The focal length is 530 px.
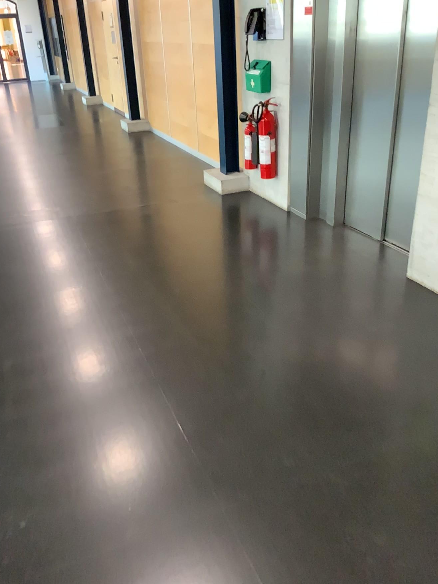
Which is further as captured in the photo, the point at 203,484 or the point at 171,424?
the point at 171,424

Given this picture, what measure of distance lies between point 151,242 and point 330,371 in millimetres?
2103

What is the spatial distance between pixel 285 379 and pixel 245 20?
3399mm

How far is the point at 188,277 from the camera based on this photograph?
358 cm

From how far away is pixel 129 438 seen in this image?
2.18 m

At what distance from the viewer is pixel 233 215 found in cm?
467

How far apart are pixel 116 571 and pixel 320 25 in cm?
372

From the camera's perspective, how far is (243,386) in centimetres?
247

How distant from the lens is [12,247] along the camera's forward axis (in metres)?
4.22

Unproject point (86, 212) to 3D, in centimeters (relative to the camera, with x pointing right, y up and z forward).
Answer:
(-122, 74, 490)

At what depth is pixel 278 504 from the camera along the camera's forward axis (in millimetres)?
1857

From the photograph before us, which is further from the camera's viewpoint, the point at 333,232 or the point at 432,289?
the point at 333,232

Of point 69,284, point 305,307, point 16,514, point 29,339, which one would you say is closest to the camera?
point 16,514

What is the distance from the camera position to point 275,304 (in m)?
3.18

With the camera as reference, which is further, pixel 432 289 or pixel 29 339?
pixel 432 289

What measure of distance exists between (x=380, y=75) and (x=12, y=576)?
3.50 metres

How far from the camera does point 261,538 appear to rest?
1736 millimetres

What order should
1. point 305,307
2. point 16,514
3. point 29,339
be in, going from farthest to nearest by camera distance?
point 305,307 → point 29,339 → point 16,514

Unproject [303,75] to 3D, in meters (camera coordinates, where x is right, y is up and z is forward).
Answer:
(0.64, 1.64, 4.00)

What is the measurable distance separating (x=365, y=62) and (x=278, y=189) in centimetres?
130

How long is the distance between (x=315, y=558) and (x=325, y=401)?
777 mm

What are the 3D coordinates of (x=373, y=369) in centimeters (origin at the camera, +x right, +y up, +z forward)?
(74, -37, 254)

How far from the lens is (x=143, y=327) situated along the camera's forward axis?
9.87ft
